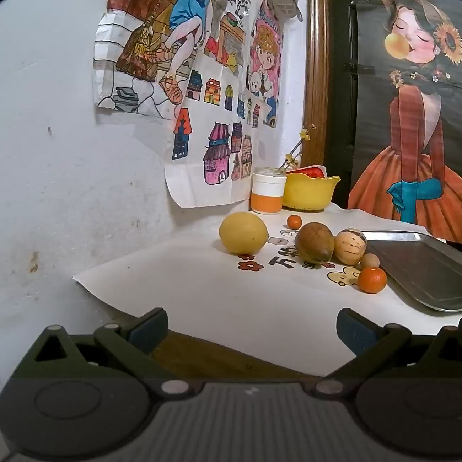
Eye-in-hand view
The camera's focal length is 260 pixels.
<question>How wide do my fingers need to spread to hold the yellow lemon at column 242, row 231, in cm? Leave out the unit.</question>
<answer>6.4</answer>
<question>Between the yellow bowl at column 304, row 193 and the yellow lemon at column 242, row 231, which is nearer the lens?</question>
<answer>yellow lemon</answer>
